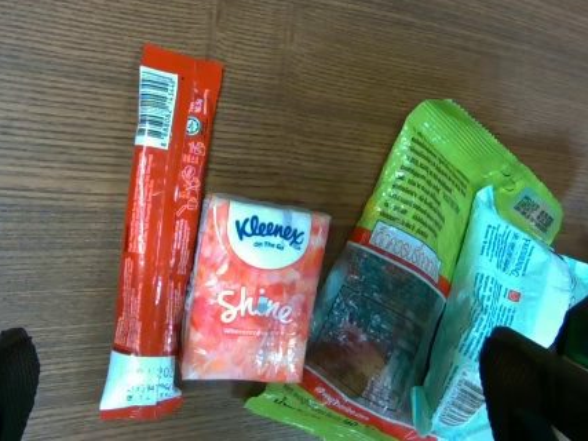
The straight-line distance between the gripper tips and the green snack bag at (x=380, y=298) is 12.5 cm.
The TCP reaches the red stick pack after a tool-frame translation of 3.4 cm to the left, 2.9 cm up and 11.6 cm forward.
